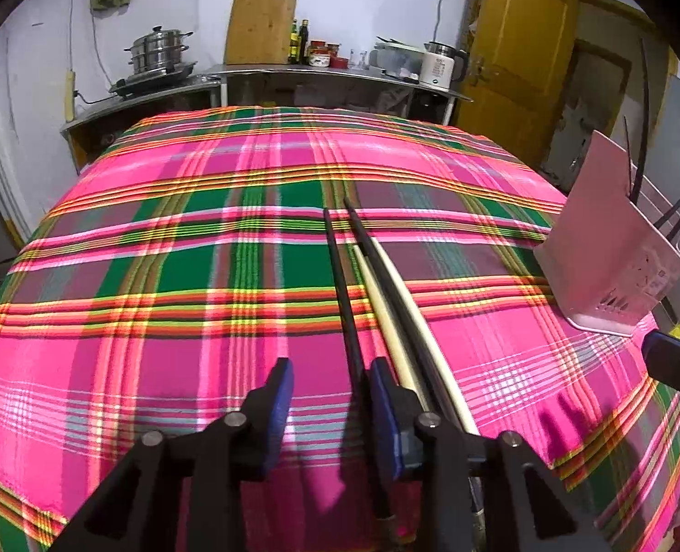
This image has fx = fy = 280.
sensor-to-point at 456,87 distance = 1019 mm.
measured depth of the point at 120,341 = 113 mm.
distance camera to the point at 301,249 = 177 mm.
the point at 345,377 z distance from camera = 124 mm.
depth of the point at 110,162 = 255 mm.
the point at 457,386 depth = 124 mm.
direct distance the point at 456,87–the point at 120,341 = 1451 mm.
